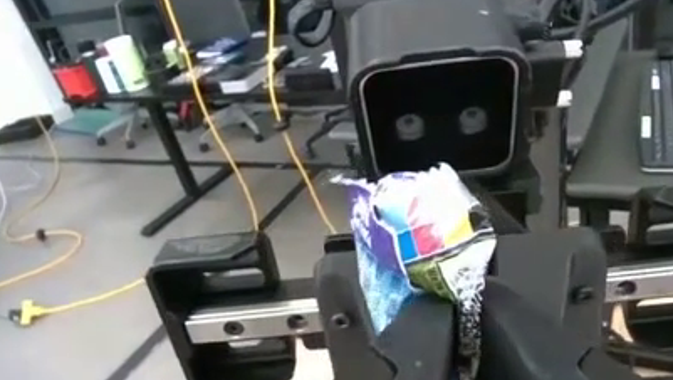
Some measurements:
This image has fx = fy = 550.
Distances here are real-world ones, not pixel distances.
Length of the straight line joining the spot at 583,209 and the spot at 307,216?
It comes to 2074 mm.
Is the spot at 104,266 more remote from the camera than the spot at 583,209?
yes
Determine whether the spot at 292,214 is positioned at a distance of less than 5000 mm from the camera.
yes
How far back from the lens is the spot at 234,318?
Its depth is about 172 mm.
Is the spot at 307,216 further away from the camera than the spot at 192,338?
yes
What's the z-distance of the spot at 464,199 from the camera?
Its depth is about 104 mm.
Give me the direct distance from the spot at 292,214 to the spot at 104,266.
Approximately 990 mm.
